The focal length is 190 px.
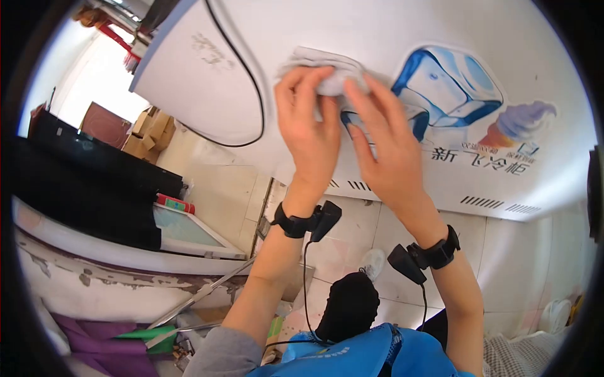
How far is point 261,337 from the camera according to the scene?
0.680 ft

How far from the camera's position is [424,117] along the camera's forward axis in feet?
0.728

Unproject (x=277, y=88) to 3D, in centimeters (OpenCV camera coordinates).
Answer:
(-3.2, -11.2, 18.1)

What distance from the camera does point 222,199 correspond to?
1.307 metres

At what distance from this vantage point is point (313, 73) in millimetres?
176

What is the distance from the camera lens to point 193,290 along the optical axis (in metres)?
0.589

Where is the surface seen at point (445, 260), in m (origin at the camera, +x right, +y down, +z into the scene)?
(0.175, 0.084, 0.188)

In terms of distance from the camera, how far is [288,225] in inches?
10.59

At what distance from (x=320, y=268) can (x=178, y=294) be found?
0.603 meters

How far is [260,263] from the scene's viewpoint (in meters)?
0.299

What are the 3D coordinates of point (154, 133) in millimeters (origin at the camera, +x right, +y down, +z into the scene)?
(-2027, -812, 1870)

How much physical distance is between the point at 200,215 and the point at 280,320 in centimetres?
105.9

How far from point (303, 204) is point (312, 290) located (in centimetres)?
70.2

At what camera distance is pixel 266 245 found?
0.993 ft

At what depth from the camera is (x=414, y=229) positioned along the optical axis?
20.8cm
